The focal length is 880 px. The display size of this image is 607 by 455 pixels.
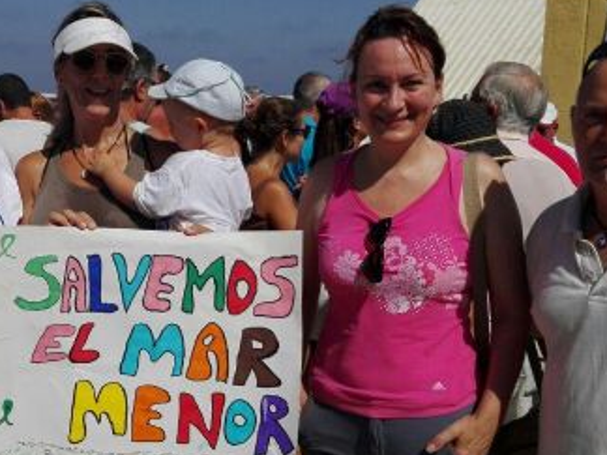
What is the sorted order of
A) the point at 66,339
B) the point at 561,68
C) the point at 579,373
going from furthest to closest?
1. the point at 561,68
2. the point at 66,339
3. the point at 579,373

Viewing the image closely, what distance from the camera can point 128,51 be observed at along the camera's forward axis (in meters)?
2.60

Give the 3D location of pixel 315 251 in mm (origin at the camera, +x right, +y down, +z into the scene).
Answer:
(32, 68, 2468)

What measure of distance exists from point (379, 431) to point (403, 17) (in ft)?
3.42

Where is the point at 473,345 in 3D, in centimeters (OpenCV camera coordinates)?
(43, 31, 234)

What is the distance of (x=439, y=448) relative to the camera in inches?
87.6

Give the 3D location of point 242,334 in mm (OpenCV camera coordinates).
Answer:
(-168, 295, 2419)

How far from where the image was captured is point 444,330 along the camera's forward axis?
226cm

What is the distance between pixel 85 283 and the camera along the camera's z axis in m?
2.39

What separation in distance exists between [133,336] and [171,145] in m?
0.68

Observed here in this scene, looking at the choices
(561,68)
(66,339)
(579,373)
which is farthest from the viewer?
(561,68)

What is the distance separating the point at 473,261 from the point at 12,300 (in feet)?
4.00

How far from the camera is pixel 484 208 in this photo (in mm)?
2258

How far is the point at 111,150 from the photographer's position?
2659 millimetres

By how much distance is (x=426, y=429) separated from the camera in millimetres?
2243

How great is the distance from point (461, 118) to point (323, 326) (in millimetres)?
1619

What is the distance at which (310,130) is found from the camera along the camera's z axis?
6544mm

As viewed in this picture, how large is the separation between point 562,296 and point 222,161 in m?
1.06

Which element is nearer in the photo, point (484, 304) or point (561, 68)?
point (484, 304)

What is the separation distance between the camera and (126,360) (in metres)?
2.41

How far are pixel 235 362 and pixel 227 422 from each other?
17 cm

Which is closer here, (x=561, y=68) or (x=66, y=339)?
(x=66, y=339)
